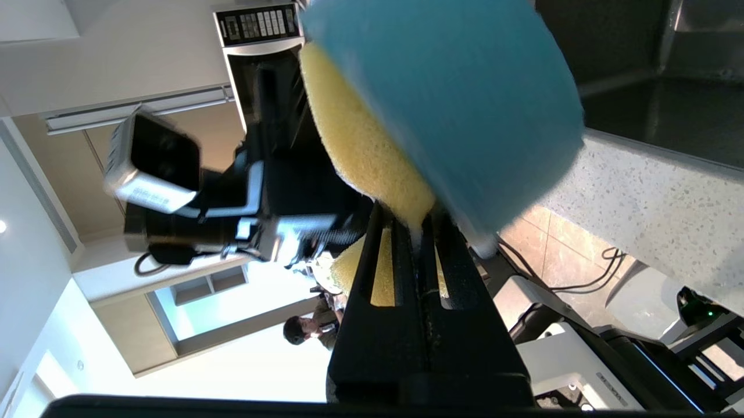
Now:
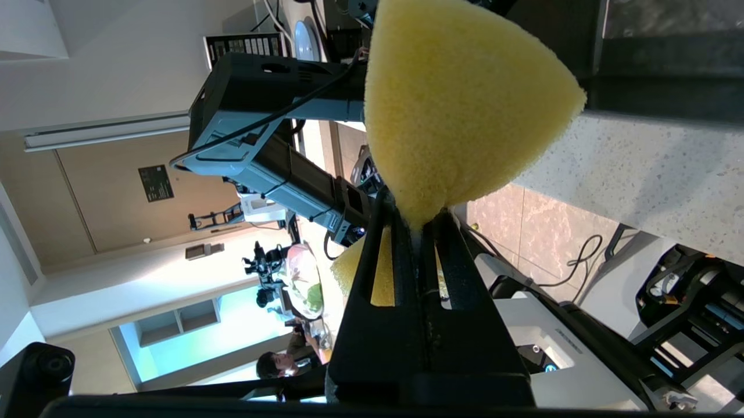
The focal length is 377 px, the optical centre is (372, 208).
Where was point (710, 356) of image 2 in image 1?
out of view
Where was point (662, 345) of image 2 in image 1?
[705, 352]
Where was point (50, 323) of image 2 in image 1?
[92, 288]
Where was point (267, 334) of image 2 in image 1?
[293, 297]
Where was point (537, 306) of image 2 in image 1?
[577, 343]
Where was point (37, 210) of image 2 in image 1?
[70, 182]
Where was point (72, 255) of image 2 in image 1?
[107, 224]
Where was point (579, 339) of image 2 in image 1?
[621, 382]
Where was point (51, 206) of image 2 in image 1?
[82, 178]
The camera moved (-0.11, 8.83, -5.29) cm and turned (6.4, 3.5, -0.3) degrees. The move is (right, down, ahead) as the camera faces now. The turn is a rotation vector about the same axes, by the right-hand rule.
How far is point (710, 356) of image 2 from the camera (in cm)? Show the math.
In image 1: out of view, so can't triangulate
Depth ~ 78.0 cm
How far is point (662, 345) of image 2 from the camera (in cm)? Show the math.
In image 1: (705, 352)
Lens distortion: small
Without the rotation = (705, 352) rotated by (-6.4, -3.5, 0.3) degrees = (680, 395)
Shift in y = 395 - 345 = 50 px
Pixels from centre = 395 - 208 = 187 px
Depth = (focal length * move down - pixels from centre * move ahead) / shift = (377 * 8.83 - 187 * (-5.29)) / 50 = (3328.91 - (-989.23)) / 50 = 4318.14 / 50 = 86.4 cm
